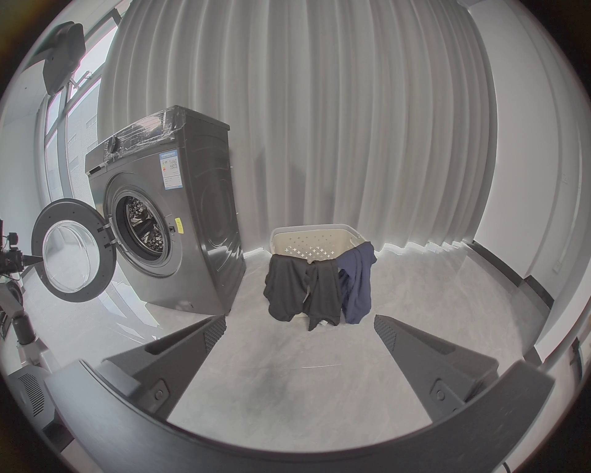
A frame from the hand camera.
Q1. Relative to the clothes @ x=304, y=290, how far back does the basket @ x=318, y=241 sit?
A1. Around 9.2 in.

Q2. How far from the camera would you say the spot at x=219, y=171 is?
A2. Around 23.9 in.

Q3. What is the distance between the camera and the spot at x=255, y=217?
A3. Around 42.8 in.

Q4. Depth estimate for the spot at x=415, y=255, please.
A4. Around 44.1 in.

